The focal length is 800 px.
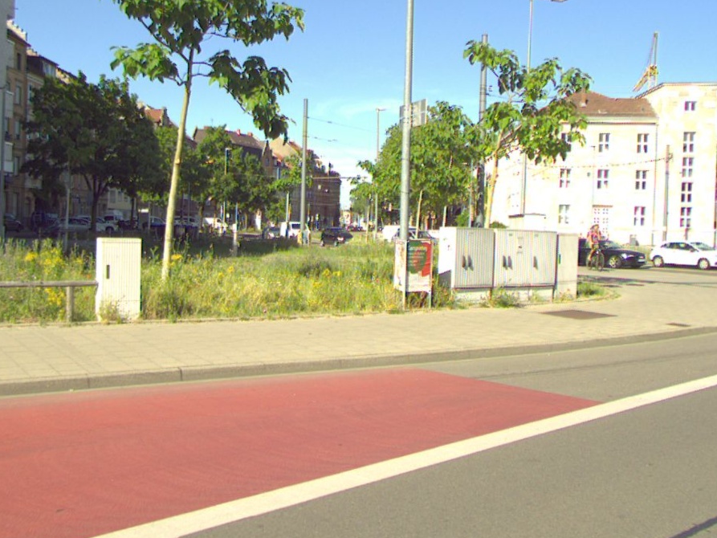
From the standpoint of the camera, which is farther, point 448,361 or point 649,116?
point 649,116

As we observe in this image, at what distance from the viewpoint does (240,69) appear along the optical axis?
14.2 meters

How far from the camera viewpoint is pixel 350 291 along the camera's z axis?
14.5 m

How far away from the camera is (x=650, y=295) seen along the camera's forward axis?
19.0 meters

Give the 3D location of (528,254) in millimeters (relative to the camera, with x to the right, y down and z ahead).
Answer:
(3264, -298, 16340)

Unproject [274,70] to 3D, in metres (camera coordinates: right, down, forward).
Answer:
(-1.52, -3.41, 14.04)

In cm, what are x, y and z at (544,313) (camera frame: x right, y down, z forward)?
(304, 70, 1398)

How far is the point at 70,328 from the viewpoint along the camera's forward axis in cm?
969

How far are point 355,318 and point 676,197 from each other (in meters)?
76.7

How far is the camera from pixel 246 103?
13.6 metres

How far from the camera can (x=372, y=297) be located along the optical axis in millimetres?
13748

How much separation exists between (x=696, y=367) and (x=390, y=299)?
535cm

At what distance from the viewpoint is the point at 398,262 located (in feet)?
47.5

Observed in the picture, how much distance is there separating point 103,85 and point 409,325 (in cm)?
4972

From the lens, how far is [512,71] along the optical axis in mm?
20426

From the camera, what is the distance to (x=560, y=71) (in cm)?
2105

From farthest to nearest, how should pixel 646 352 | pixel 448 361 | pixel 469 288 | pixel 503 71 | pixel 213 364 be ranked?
pixel 503 71 → pixel 469 288 → pixel 646 352 → pixel 448 361 → pixel 213 364

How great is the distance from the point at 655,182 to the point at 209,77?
7716 centimetres

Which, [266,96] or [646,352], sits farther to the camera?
[266,96]

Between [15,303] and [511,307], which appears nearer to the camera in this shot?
[15,303]

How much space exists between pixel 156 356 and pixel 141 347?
22.1 inches

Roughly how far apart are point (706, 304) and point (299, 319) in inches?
389

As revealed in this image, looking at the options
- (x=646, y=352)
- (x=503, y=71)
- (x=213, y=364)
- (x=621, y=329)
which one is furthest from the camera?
(x=503, y=71)
